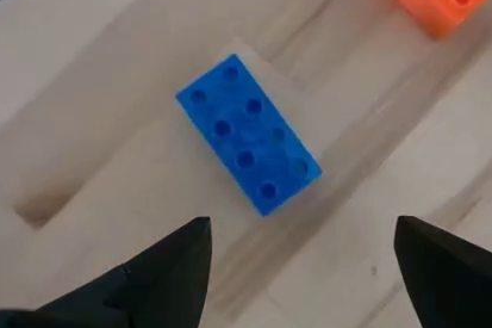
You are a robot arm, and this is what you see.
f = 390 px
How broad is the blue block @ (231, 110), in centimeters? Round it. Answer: approximately 3 centimeters
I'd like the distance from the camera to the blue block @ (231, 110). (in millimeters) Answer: approximately 164 millimeters
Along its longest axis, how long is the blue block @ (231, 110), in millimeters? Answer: approximately 64 millimeters
